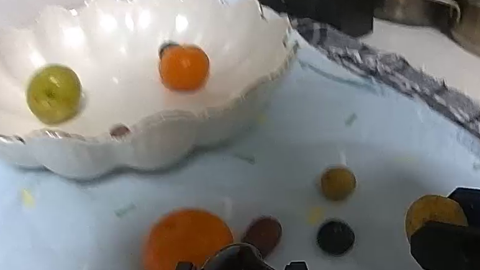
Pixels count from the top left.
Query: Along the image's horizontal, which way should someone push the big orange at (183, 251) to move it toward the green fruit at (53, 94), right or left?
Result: Left
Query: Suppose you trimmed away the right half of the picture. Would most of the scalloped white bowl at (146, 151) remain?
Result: Yes
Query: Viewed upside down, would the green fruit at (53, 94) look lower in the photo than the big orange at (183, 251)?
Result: Yes
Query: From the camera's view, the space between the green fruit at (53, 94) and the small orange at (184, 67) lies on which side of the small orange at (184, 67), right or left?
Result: Left
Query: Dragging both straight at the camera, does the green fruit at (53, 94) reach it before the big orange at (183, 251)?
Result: No
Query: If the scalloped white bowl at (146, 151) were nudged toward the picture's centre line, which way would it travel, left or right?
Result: Right
